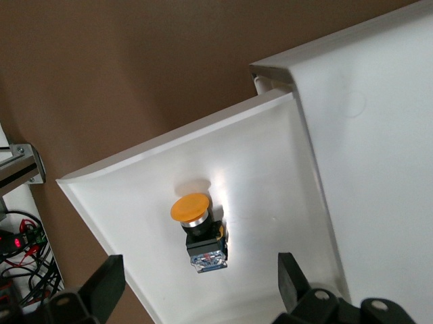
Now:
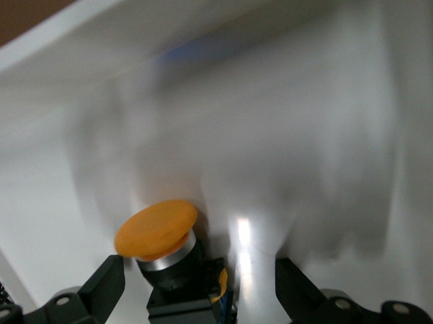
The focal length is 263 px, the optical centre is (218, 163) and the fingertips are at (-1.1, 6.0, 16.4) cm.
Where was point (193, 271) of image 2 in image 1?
[207, 227]
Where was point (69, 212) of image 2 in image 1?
[136, 200]
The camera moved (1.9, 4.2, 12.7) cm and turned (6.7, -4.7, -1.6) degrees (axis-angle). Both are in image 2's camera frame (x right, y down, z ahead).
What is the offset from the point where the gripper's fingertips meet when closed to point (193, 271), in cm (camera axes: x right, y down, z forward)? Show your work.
Same point in image 1: (207, 227)
Lens distortion: small
With the camera's turn undone = (207, 227) rotated by (-6.7, 4.7, 1.6) degrees = (226, 261)
Disparity in x = 226 - 193 = 33 px
Pixels from centre = 226 - 218 = 8 px
Depth = (focal length * move right - pixels from centre * move ahead) / disparity = (263 * 1.9 - 8 * 12.7) / 33 = (499.7 - 101.6) / 33 = 398.1 / 33 = 12.1 cm
Right of the camera = (x - centre x) * depth / focal length = (193 - 218) * 12.1 / 263 = -1.2 cm
Down from the camera = (y - centre y) * depth / focal length = (271 - 163) * 12.1 / 263 = 5.0 cm
Offset = (right, down, depth) - fingertips = (-1.2, 5.0, 12.1) - (-1.1, 6.0, 16.4) = (-0.1, -1.0, -4.3) cm
Between the fingers? maybe
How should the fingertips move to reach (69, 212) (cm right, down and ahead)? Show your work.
Same point in image 1: (136, 200)
Lens distortion: small
With the camera's turn undone = (136, 200) rotated by (-6.7, 4.7, 1.6) degrees = (156, 229)
Disparity in x = 156 - 69 = 87 px
Pixels from centre = 156 - 218 = -62 px
Depth = (focal length * move right - pixels from centre * move ahead) / disparity = (263 * 1.9 - (-62) * 12.7) / 87 = (499.7 - (-787.4)) / 87 = 1287.1 / 87 = 14.8 cm
Right of the camera = (x - centre x) * depth / focal length = (69 - 218) * 14.8 / 263 = -8.4 cm
Down from the camera = (y - centre y) * depth / focal length = (212 - 163) * 14.8 / 263 = 2.8 cm
Offset = (right, down, depth) - fingertips = (-8.4, 2.8, 14.8) - (-1.1, 6.0, 16.4) = (-7.3, -3.2, -1.6) cm
Between the fingers? no
